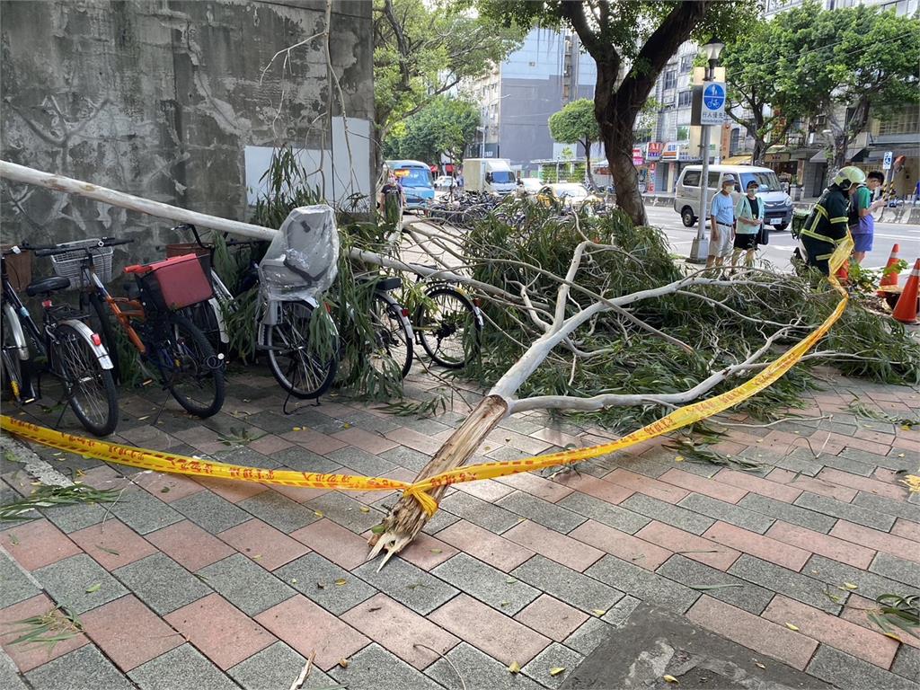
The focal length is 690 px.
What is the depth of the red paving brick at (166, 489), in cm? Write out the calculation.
Opposite edges: (136, 477), (204, 489)
Physical size ≈ 34.7 cm
Apparent size = √((204 − 136)² + (489 − 477)²) = 69 px
Distance from the camera = focal length × physical size ÷ apparent size = 690 × 34.7 ÷ 69 = 347.0 cm
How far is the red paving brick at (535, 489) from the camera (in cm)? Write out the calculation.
Opposite edges: (497, 478), (558, 501)
Physical size ≈ 33.6 cm
Apparent size = √((558 − 497)² + (501 − 478)²) = 65 px
Distance from the camera = focal length × physical size ÷ apparent size = 690 × 33.6 ÷ 65 = 356.7 cm
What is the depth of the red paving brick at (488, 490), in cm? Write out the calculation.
Opposite edges: (453, 486), (515, 489)
Physical size ≈ 31.5 cm
Apparent size = √((515 − 453)² + (489 − 486)²) = 62 px
Distance from the camera = focal length × physical size ÷ apparent size = 690 × 31.5 ÷ 62 = 350.6 cm
